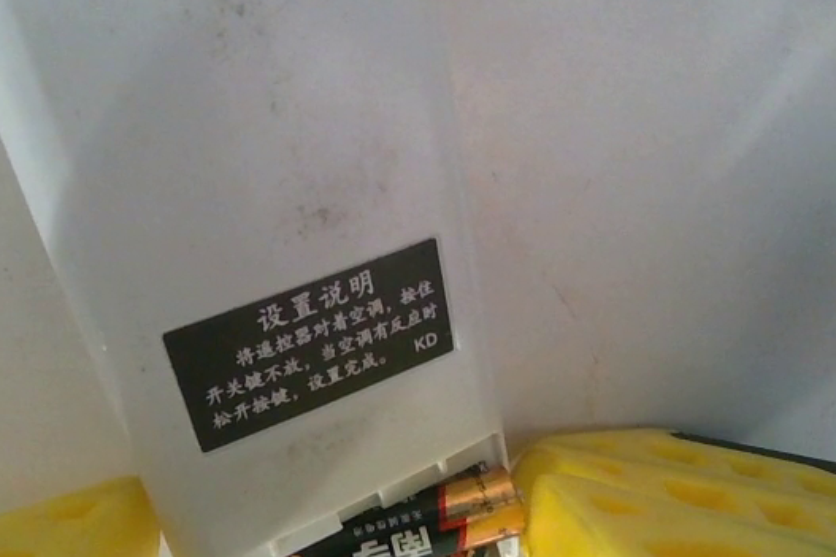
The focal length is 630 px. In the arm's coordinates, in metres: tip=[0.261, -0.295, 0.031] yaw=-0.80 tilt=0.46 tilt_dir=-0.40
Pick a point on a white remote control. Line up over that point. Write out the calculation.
White remote control: at (265, 134)
Going straight down, the gripper lands at: (341, 505)
Gap right in the picture ≈ -0.011 m
Gap up in the picture ≈ 0.055 m
Picture right, in the arm's axes = (cos(yaw), sin(yaw)) = (cos(-0.80), sin(-0.80)) = (0.697, -0.717)
Picture up, in the arm's axes = (-sin(yaw), cos(yaw)) = (0.717, 0.697)
Move = gap right × picture right + gap up × picture up = -0.011 × (0.697, -0.717) + 0.055 × (0.717, 0.697) = (0.032, 0.046) m
New position = tip + move = (0.261, -0.295) + (0.032, 0.046) = (0.293, -0.249) m
Length of the move = √(0.032² + 0.046²) = 0.056 m
Lined up to begin with (within 0.02 m)? 0.056 ≥ 0.02, so no
